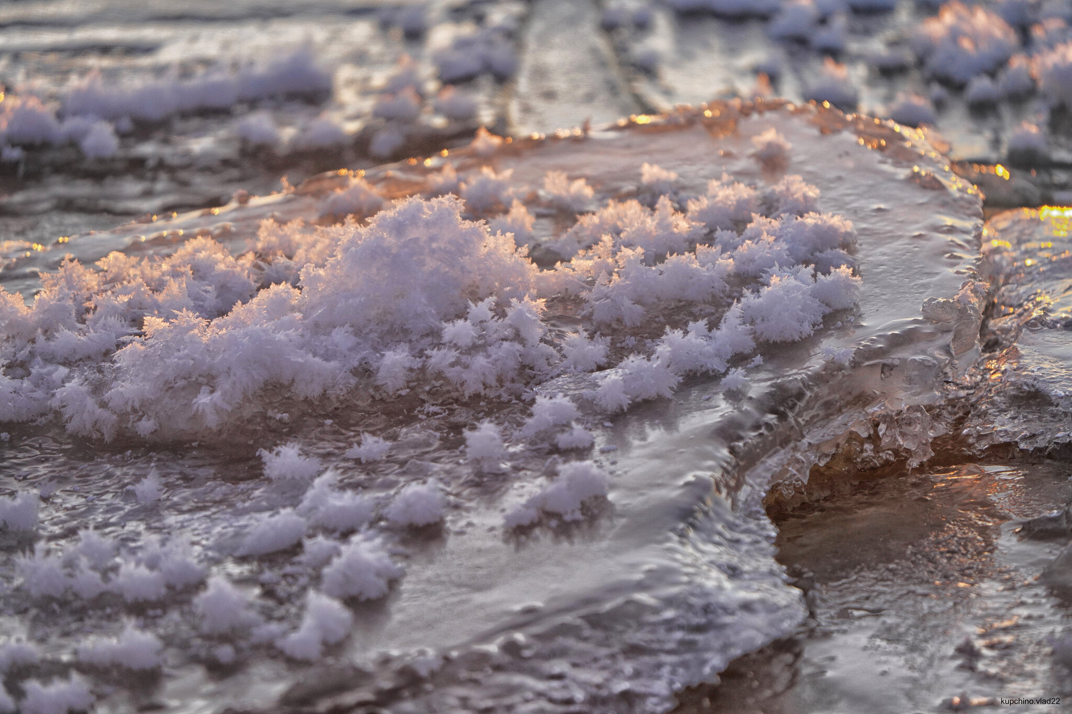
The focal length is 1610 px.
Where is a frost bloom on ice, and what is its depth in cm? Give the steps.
Position in the image: (562, 495)
Opposite edges: (505, 525), (603, 472)
Size in the image = √((603 − 505)² + (525 − 472)²) = 111 px
True size ≈ 4.1 cm
Distance = focal length × true size / size in the image = 1610 × 4.1 / 111 = 59.5 cm
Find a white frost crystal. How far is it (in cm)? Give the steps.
Position in the image: (360, 570)
Opposite edges: (322, 582), (393, 562)
Size in the image = √((393 − 322)² + (582 − 562)²) = 74 px
True size ≈ 2.6 cm
Distance = focal length × true size / size in the image = 1610 × 2.6 / 74 = 56.6 cm
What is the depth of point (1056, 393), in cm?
69.9
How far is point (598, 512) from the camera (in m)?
0.595
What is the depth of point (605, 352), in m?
0.687
